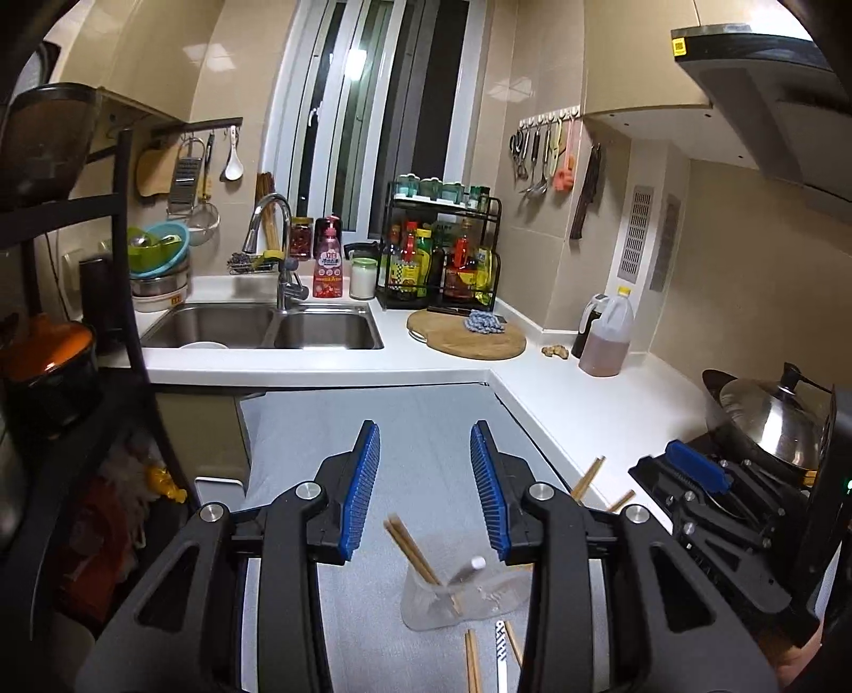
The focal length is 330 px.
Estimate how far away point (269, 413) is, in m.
0.573
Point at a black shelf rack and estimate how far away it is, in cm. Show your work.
Location: (400, 210)
Endpoints: (379, 245), (498, 255)
Span in pixels = sqrt((498 - 379)^2 + (255 - 245)^2) = 119 px
True span ≈ 41.9 cm
Distance from the camera = focal length * true span / span in pixels = 330 * 41.9 / 119 = 116.2 cm
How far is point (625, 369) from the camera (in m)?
0.876
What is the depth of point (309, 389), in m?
0.662
